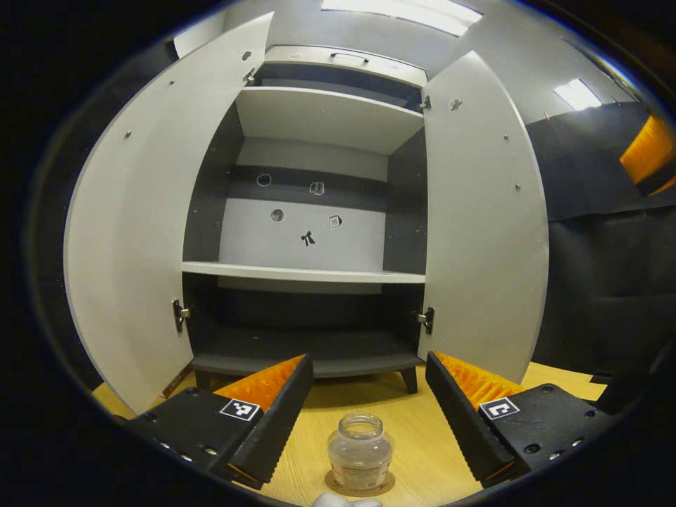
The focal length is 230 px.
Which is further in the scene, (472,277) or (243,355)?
(243,355)

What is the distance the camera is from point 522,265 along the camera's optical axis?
21.5 centimetres

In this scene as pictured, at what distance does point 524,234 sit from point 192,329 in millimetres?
560

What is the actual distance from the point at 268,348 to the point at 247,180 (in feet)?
1.644

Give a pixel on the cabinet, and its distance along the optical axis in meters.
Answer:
[315,232], 0.644 meters

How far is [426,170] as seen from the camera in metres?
0.458

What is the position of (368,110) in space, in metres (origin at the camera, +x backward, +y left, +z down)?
(-0.449, -0.056, -0.396)

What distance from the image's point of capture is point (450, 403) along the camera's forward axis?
0.081m

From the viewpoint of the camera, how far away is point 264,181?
60.6 cm

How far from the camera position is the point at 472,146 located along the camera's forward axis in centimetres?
30.1

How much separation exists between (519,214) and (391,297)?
16.27 inches

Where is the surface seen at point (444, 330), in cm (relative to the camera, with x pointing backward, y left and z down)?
(-34.8, -18.3, 15.6)

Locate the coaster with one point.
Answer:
[384, 487]

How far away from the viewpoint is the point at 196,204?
0.367 metres

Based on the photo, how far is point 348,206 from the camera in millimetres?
665

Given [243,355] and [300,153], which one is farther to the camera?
[300,153]

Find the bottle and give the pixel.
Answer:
(359, 451)

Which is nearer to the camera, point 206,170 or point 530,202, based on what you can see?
point 530,202

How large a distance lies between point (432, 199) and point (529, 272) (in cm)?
27.8

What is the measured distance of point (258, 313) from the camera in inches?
23.06
